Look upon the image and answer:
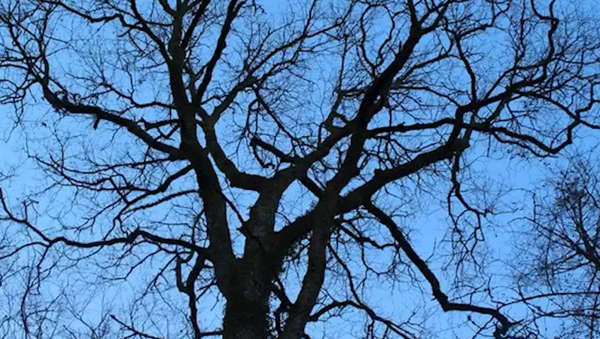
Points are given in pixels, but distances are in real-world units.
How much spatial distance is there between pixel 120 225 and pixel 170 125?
1342 mm

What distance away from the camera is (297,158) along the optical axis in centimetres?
899

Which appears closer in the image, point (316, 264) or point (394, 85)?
point (316, 264)

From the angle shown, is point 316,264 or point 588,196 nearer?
point 316,264

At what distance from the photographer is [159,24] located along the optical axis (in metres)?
8.77

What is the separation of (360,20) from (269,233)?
3.15 m

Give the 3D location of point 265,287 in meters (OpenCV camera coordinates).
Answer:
(-0.30, 1.01, 7.15)

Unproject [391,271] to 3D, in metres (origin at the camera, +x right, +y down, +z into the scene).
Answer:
(1.00, 1.12, 9.21)

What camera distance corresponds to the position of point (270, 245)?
24.2 feet

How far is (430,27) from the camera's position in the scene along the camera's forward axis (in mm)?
8142

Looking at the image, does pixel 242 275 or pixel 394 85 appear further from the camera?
pixel 394 85

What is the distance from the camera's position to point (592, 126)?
27.3 feet

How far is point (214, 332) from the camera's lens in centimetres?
703

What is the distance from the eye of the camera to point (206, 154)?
796 cm

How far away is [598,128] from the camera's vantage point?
835 centimetres

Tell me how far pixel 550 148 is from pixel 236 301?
373cm

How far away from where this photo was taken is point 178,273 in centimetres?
720

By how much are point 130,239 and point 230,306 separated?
1169 millimetres

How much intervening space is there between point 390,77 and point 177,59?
2.24 meters

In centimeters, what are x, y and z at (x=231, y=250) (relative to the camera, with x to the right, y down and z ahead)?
(-61, 72, 739)

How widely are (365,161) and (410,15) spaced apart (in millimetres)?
1820
